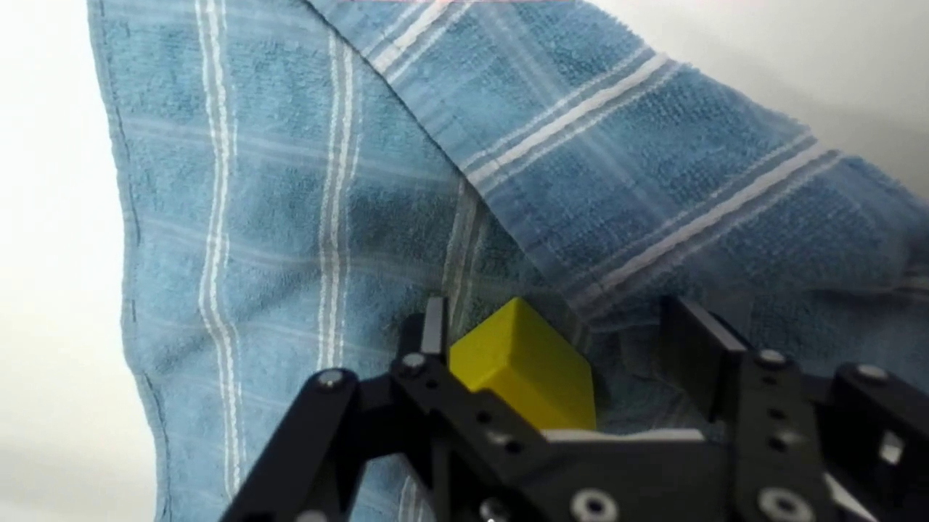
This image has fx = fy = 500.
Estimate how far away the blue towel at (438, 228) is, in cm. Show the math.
True span ≈ 33.6 cm
Opposite edges: (125, 262), (891, 181)
Apparent span = √((891 − 125)² + (262 − 181)²) = 770 px
Distance from the camera = focal length × true span / apparent span = 500 × 33.6 / 770 = 21.8 cm
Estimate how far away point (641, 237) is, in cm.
18.1
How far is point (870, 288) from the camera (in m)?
0.171
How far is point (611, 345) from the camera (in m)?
0.232
